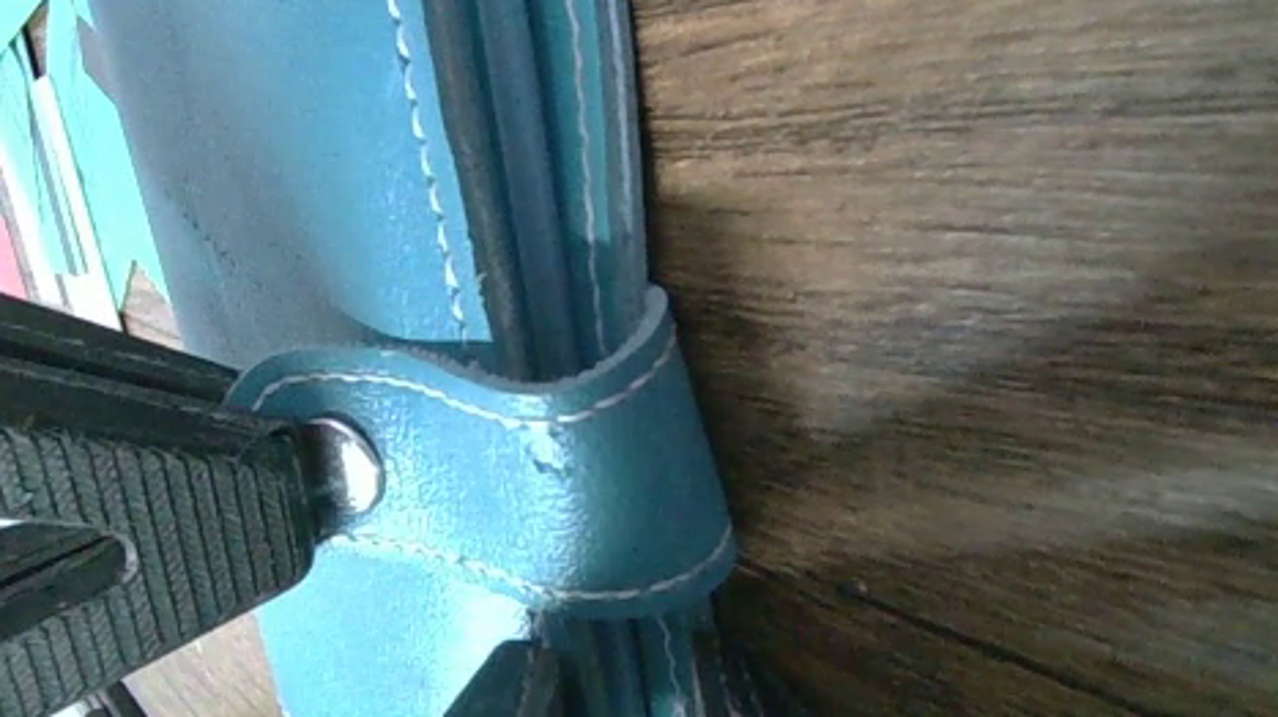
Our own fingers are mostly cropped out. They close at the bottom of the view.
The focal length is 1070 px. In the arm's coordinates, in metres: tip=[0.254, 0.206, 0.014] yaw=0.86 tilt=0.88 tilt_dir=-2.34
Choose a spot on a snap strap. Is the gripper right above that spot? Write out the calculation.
Snap strap: pixel (567, 493)
Where the gripper would land: (630, 702)
Gap right in the picture: about 0.002 m
Gap up in the picture: about 0.025 m
Picture right, in the arm's axes = (cos(yaw), sin(yaw)) = (cos(0.86), sin(0.86)) = (0.652, 0.758)
Picture up, in the arm's axes = (-sin(yaw), cos(yaw)) = (-0.758, 0.652)
Move = gap right * picture right + gap up * picture up = 0.002 * (0.652, 0.758) + 0.025 * (-0.758, 0.652) = (-0.018, 0.018) m
Target = tip + move = (0.254, 0.206) + (-0.018, 0.018) = (0.236, 0.224) m
Distance to move = sqrt((-0.018)^2 + 0.018^2) = 0.025 m
Lined up (within 0.02 m)? 0.025 >= 0.02, so no
